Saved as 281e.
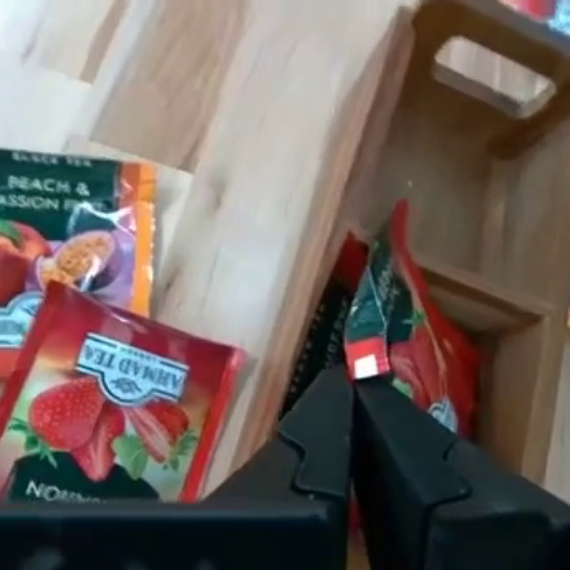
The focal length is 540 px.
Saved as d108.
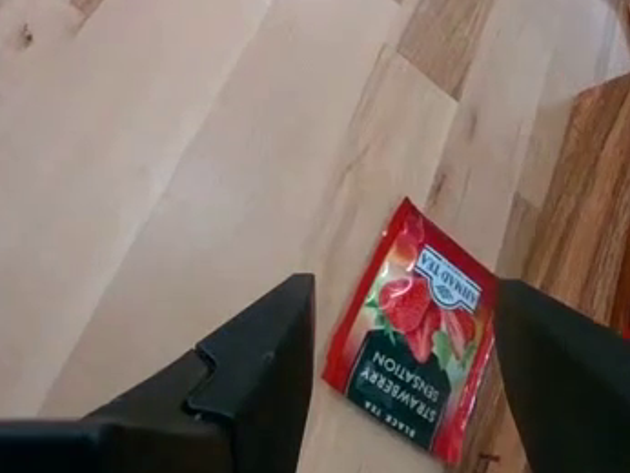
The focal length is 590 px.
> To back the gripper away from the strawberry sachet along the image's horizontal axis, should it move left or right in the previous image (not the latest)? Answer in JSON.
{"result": "right"}
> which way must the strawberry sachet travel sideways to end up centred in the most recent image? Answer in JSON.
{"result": "left"}
